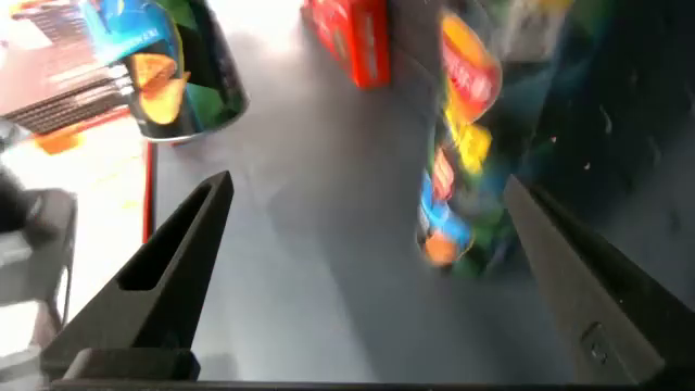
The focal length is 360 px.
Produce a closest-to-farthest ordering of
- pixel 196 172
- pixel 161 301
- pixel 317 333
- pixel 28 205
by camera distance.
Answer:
pixel 161 301
pixel 317 333
pixel 196 172
pixel 28 205

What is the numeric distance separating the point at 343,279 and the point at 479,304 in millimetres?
97

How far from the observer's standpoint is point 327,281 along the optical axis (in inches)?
10.44

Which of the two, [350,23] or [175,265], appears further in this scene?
[350,23]

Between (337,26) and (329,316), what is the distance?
327 mm

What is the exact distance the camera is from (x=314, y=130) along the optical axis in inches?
14.84

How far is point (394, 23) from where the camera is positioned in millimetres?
366

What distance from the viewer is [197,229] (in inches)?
3.56

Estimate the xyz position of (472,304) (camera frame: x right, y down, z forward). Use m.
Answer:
(0.088, 0.076, 0.244)

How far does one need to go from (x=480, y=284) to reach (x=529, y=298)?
3.3 centimetres

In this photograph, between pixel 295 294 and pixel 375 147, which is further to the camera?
pixel 375 147

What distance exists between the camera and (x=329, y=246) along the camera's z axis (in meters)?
0.284

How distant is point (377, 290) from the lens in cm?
25.8

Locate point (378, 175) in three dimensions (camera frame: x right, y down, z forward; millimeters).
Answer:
(30, -18, 328)

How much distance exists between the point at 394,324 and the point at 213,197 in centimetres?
18.0

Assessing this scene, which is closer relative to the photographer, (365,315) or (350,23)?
(365,315)

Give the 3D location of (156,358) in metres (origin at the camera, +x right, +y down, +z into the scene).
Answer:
(-0.033, 0.028, 0.061)

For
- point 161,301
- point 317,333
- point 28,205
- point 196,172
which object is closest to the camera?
point 161,301

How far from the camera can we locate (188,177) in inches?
13.56

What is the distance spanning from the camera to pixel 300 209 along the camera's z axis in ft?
1.021

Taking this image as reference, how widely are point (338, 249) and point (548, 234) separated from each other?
0.199 metres

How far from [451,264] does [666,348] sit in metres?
0.190

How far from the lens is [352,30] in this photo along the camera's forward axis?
1.242ft
